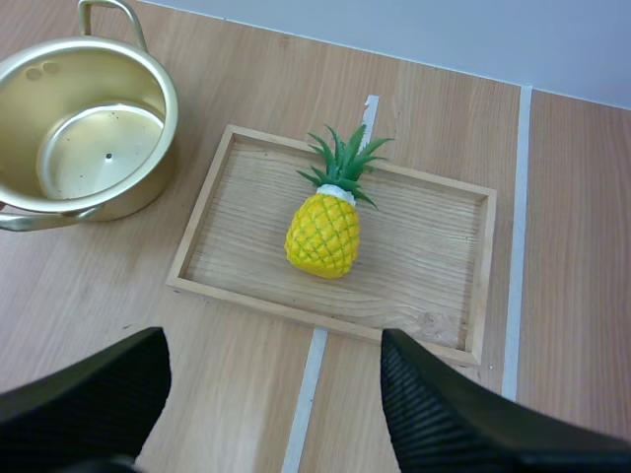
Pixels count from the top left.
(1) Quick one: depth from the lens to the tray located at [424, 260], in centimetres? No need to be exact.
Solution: 34 cm
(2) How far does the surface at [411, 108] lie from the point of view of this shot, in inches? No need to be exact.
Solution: 16 in
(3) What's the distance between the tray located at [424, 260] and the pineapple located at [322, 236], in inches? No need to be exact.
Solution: 4 in
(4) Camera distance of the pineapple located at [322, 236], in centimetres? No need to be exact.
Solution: 28 cm
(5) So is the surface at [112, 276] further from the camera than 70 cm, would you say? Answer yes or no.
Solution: no
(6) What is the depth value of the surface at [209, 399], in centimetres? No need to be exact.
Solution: 30 cm
